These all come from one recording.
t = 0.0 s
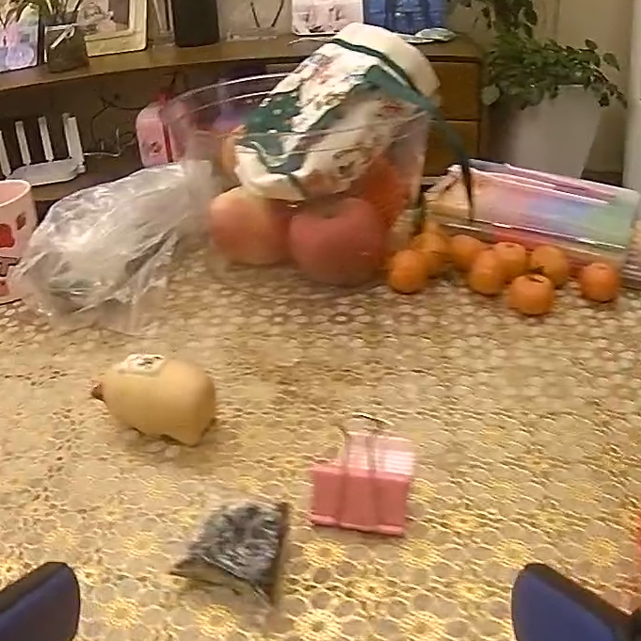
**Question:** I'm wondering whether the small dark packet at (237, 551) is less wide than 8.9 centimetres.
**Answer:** yes

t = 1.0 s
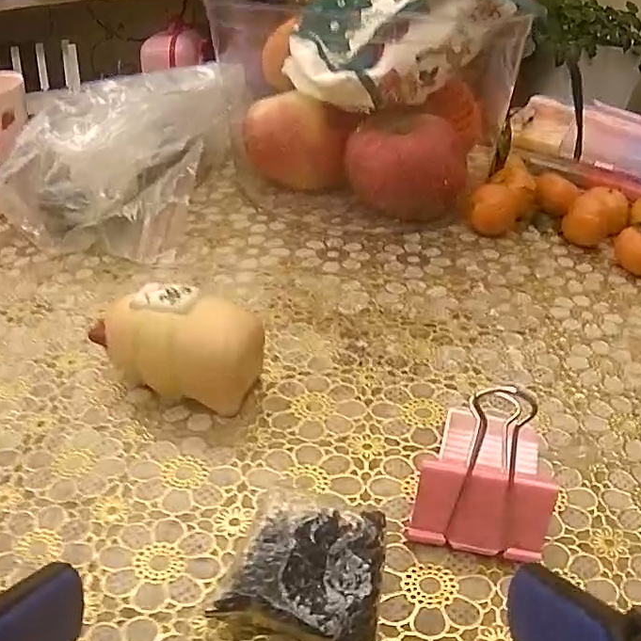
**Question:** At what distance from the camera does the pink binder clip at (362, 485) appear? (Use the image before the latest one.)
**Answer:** about 35.0 centimetres

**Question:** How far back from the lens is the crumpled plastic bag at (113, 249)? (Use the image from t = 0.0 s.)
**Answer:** about 52.3 centimetres

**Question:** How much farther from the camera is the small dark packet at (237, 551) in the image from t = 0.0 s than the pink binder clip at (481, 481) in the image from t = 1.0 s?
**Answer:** 9.4 centimetres

